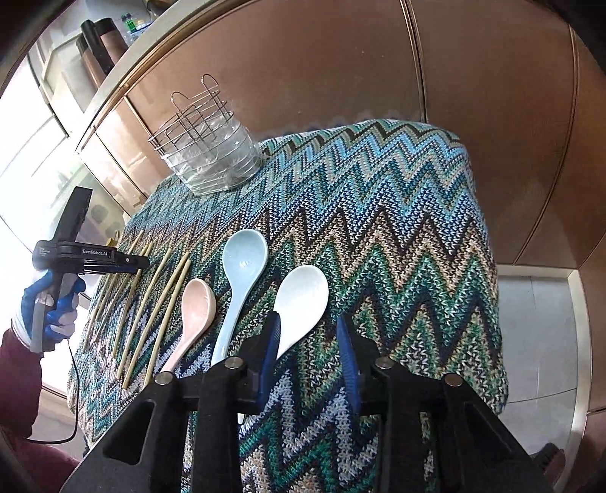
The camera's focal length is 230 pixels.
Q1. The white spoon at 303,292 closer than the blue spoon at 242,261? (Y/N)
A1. Y

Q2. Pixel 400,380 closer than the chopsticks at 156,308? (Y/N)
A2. Y

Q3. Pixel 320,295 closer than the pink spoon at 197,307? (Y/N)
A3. Y

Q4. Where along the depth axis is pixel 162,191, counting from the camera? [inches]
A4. 17.6 in

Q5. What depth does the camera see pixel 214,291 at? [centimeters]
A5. 22.0 cm

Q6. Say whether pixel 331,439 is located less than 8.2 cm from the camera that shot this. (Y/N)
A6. N

